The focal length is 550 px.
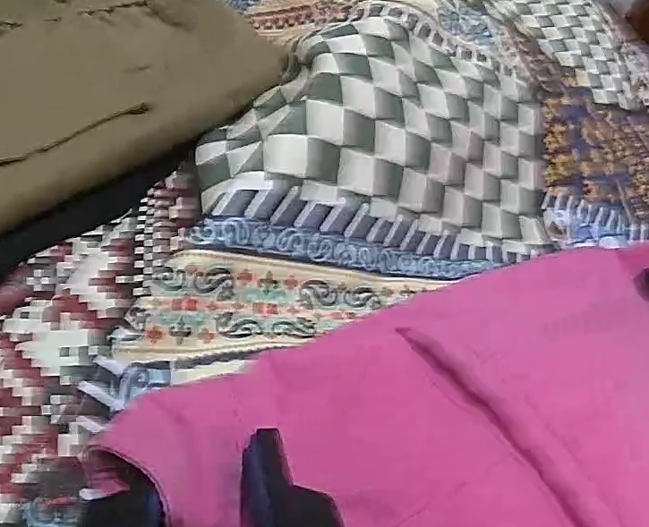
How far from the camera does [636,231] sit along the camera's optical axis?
12.57 inches

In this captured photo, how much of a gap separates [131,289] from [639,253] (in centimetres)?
25.1

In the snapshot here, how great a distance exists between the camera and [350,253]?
0.192 m

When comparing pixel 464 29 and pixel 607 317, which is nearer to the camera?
pixel 607 317

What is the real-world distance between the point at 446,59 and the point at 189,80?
0.395 feet

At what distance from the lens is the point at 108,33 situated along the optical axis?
26.1cm

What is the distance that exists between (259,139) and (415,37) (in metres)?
0.104

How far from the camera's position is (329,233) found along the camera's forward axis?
187mm

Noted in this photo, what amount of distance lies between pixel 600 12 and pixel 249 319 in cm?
47.3

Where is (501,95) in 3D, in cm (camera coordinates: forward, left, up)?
(26.3, -9.3, 8.5)

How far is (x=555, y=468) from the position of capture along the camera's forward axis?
12.9cm

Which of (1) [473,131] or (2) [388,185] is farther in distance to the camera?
(1) [473,131]

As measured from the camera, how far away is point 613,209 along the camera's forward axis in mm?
309

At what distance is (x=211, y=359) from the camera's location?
5.96 inches

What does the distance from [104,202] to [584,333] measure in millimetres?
198

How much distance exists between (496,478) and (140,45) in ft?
0.817

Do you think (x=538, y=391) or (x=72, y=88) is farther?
(x=72, y=88)

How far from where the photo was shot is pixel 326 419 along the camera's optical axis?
124 millimetres

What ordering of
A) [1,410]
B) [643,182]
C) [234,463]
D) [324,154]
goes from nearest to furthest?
[234,463]
[1,410]
[324,154]
[643,182]

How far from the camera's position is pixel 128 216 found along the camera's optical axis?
20.3 cm

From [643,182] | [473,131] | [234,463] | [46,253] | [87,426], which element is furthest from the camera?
[643,182]

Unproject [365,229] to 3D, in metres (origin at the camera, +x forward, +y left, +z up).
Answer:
(0.196, -0.015, 0.012)

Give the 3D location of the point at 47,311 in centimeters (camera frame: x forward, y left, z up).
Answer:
(17.2, 9.5, -1.6)
